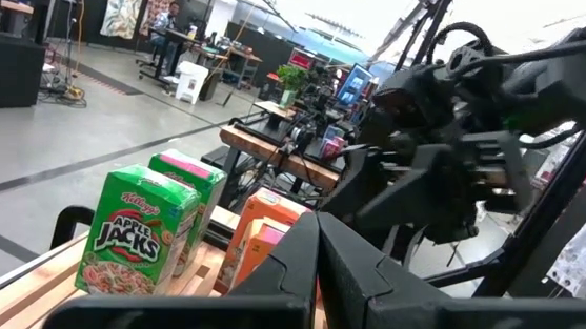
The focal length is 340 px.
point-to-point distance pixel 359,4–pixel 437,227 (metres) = 5.18
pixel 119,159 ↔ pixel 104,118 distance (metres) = 0.97
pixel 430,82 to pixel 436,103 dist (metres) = 0.02
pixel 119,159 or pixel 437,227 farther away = pixel 119,159
